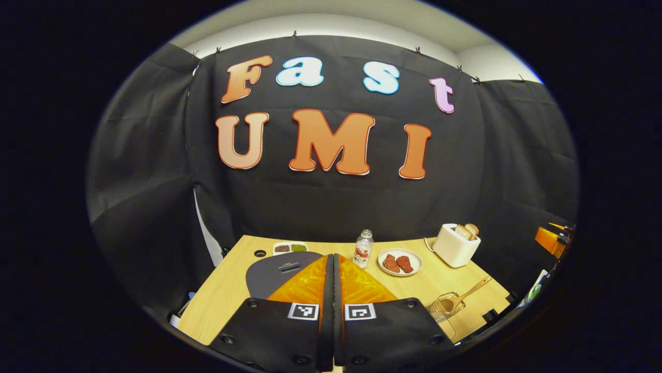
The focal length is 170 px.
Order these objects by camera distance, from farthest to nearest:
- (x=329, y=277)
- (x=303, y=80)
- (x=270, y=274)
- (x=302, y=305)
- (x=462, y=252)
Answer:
(x=303, y=80)
(x=462, y=252)
(x=270, y=274)
(x=329, y=277)
(x=302, y=305)

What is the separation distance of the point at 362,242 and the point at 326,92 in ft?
2.423

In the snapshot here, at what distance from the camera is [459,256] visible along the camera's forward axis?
0.481 metres

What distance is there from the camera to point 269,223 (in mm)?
857

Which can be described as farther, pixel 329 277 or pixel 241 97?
pixel 241 97

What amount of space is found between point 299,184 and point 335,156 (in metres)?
0.228

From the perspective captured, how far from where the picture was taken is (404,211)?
82.4cm

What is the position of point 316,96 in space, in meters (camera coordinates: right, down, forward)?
(-0.068, -0.484, 0.651)

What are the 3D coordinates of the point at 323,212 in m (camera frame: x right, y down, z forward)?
(-0.037, 0.130, 0.816)

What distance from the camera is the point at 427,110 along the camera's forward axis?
67.1 centimetres

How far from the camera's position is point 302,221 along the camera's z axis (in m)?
0.838

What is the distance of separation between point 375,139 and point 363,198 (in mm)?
326

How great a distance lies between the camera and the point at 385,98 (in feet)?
2.159

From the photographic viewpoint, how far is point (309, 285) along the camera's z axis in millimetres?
92

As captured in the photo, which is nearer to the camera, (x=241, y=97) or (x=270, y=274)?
(x=270, y=274)

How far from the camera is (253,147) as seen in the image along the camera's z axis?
0.722 m

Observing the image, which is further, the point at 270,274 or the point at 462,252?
the point at 462,252

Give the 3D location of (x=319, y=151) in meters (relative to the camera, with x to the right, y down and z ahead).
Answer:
(-0.052, -0.194, 0.720)

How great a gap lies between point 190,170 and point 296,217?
744 millimetres

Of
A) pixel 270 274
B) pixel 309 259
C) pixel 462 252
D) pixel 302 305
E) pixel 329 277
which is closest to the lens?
pixel 302 305

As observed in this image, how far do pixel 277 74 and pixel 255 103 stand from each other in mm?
207

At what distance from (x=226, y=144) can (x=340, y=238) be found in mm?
843

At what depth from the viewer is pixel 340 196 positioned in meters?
0.790
